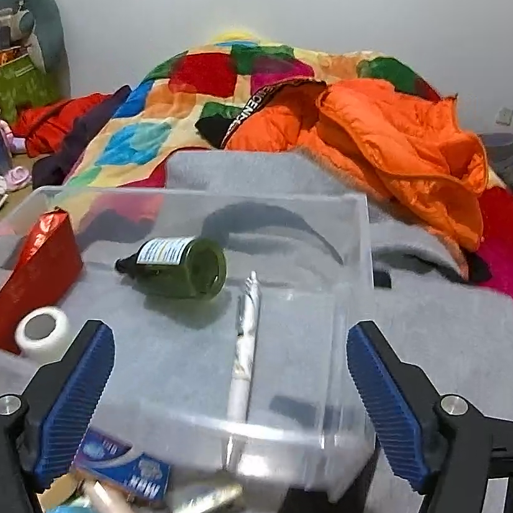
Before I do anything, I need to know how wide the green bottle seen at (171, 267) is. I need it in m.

0.041 m

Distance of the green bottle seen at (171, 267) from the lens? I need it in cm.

24.6 cm

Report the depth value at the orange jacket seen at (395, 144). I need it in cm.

42.3 cm

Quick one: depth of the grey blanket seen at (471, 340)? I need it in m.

0.215 m

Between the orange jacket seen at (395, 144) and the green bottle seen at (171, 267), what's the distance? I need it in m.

0.324 m

